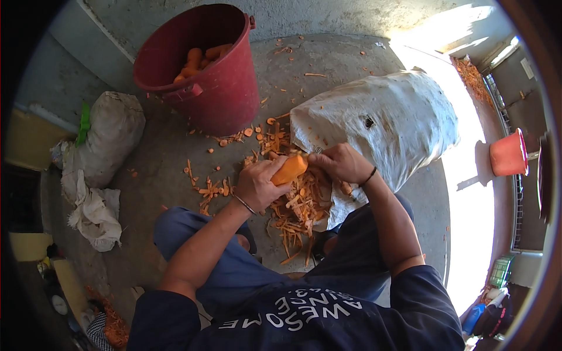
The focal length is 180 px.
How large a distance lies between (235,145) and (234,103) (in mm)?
277

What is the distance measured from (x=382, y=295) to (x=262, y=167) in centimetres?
46.6

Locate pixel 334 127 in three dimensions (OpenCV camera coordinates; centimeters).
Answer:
(22.4, -20.6, 68.2)

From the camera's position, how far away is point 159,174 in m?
0.85

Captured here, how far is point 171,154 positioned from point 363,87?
100.3 cm

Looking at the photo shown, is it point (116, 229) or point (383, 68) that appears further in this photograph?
point (383, 68)

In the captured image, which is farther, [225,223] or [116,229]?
[116,229]

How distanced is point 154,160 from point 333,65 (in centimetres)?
119.8

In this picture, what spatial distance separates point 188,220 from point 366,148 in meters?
0.64

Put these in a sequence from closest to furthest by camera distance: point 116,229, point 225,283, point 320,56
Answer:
point 225,283
point 116,229
point 320,56

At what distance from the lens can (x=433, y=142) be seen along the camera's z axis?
528 mm

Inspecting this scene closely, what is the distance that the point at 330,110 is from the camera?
0.67m

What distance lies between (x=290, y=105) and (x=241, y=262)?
75.2cm

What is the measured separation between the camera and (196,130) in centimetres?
86.0

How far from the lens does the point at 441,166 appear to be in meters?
0.82

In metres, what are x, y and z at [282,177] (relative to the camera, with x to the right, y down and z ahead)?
(0.009, -0.002, 0.376)

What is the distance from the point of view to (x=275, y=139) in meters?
0.85

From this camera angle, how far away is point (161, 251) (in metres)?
0.35

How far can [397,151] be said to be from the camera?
0.59m

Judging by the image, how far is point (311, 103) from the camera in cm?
72.6

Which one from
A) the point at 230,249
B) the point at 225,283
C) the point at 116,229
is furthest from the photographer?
the point at 116,229

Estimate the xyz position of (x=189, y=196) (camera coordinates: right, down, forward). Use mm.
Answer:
(-451, 90, 830)

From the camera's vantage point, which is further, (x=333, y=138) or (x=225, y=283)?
(x=333, y=138)
